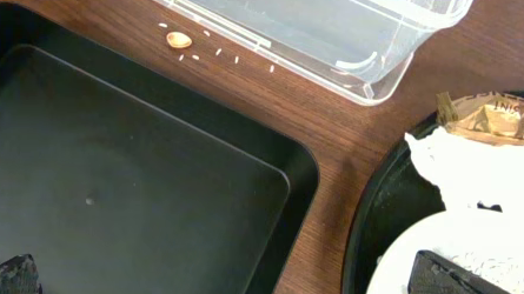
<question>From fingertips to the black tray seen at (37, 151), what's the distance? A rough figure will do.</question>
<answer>234 mm</answer>
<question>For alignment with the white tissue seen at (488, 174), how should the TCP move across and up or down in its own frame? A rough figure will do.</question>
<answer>right by 186 mm / down by 71 mm</answer>
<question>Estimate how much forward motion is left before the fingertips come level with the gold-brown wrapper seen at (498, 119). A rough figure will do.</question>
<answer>172 mm</answer>
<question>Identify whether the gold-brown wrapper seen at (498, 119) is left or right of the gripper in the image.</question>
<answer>right</answer>
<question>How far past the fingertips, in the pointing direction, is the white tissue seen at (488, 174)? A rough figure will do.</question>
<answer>163 mm</answer>
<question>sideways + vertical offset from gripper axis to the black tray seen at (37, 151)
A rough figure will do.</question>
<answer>left by 141 mm / down by 60 mm</answer>
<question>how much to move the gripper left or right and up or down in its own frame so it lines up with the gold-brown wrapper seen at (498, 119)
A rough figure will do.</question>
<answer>right by 188 mm / down by 32 mm</answer>
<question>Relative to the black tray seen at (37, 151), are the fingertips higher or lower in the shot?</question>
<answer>lower</answer>
